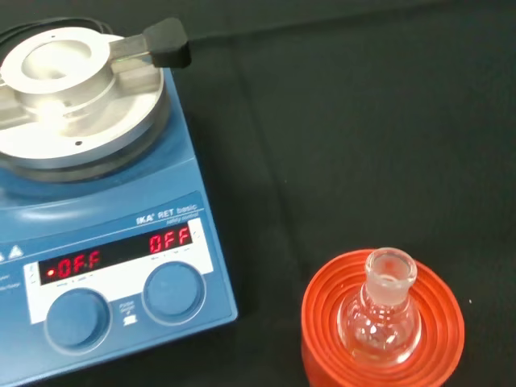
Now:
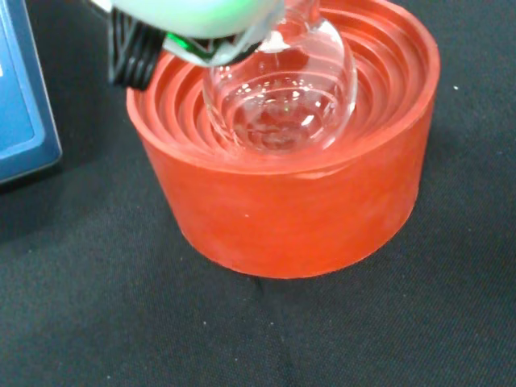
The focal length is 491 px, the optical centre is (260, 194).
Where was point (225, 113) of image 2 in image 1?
[348, 336]
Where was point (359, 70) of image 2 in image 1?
[417, 309]
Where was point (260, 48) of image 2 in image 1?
[374, 315]
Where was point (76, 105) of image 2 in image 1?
[231, 266]
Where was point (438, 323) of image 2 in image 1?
out of view
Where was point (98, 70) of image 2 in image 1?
[240, 236]
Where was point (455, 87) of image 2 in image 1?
[467, 294]
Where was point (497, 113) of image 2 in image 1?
[489, 319]
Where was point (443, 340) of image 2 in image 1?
out of view
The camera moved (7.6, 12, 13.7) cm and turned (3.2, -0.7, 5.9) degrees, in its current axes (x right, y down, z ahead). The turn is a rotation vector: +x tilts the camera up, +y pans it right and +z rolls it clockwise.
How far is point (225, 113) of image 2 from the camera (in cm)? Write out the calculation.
Match in image 1: (348, 336)
Lens distortion: small
Corrected for the turn = (348, 336) rotated by (-3.2, 0.7, -5.9) degrees = (372, 356)
Parallax in y = 356 - 113 = 243 px
Pixels from centre = 356 - 194 = 162 px
Depth = (focal length * move down - pixels from centre * move ahead) / parallax = (491 * 12 - 162 * 13.7) / 243 = (5892 - 2219.4) / 243 = 3672.6 / 243 = 15.1 cm
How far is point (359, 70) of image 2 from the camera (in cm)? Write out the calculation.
Match in image 1: (417, 309)
Lens distortion: small
Corrected for the turn = (417, 309) rotated by (-3.2, 0.7, -5.9) degrees = (439, 321)
Parallax in y = 321 - 70 = 251 px
Pixels from centre = 321 - 194 = 127 px
Depth = (focal length * move down - pixels from centre * move ahead) / parallax = (491 * 12 - 127 * 13.7) / 251 = (5892 - 1739.9) / 251 = 4152.1 / 251 = 16.5 cm
